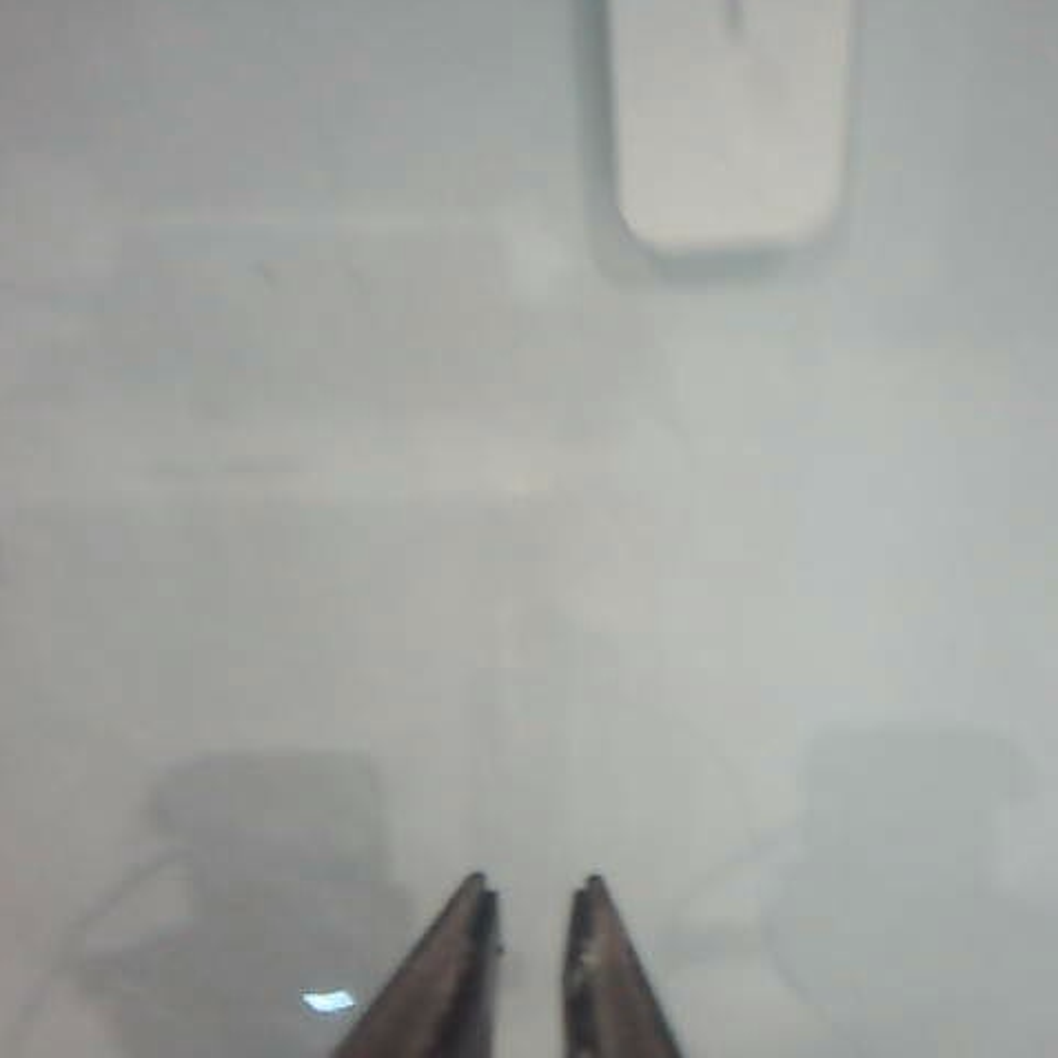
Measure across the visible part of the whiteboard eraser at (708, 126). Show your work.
True span ~ 7.2 cm
Edge pixels: (606, 126), (848, 126)
Span in pixels = 848 - 606 = 242 px
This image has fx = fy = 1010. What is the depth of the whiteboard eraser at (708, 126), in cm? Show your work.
Distance from the camera = focal length * true span / span in pixels = 1010 * 7.2 / 242 = 30.0 cm
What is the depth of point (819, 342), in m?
0.335
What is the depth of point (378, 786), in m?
0.417
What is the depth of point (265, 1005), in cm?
47.7
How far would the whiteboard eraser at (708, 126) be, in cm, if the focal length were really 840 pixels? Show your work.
Distance from the camera = focal length * true span / span in pixels = 840 * 7.2 / 242 = 25.0 cm
